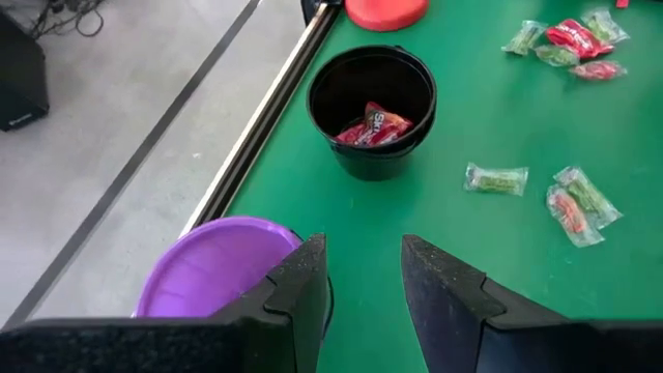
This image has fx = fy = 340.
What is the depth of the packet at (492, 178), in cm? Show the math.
True span ≈ 7.3 cm
Edges: (466, 176), (526, 182)
Span in pixels = √((526 - 466)² + (182 - 176)²) = 60 px
Distance = focal length × true span / span in pixels = 340 × 7.3 / 60 = 41.4 cm
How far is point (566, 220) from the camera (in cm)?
39.3
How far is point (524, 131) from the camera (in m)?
0.45
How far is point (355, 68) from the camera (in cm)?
42.8
